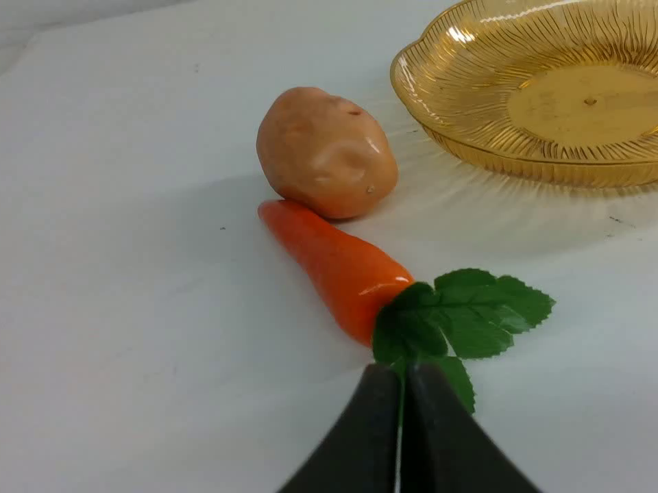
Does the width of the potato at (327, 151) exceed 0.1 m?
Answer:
No.
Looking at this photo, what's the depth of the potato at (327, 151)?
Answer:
Approx. 12.8 in.
